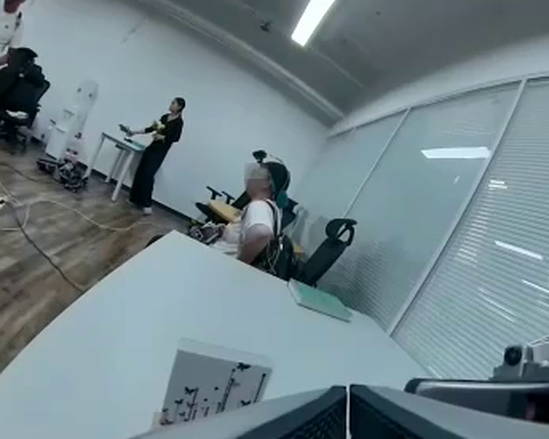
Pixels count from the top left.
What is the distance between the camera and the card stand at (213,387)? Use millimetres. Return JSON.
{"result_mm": 191}
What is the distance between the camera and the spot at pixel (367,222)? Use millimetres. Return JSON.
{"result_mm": 1642}
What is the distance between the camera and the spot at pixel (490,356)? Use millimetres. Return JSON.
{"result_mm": 484}
